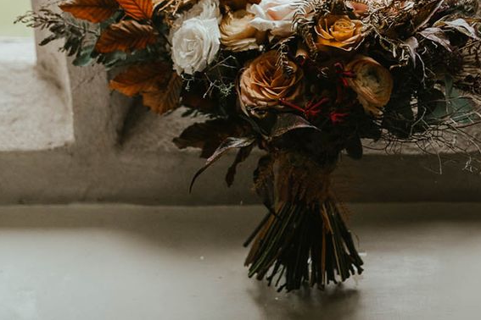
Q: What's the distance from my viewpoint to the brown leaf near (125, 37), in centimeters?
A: The camera depth at the brown leaf near (125, 37) is 99.4 centimeters.
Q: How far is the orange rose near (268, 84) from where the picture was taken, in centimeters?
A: The orange rose near (268, 84) is at a depth of 94.0 centimeters.
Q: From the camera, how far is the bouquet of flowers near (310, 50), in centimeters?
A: The picture puts the bouquet of flowers near (310, 50) at a depth of 94.8 centimeters.
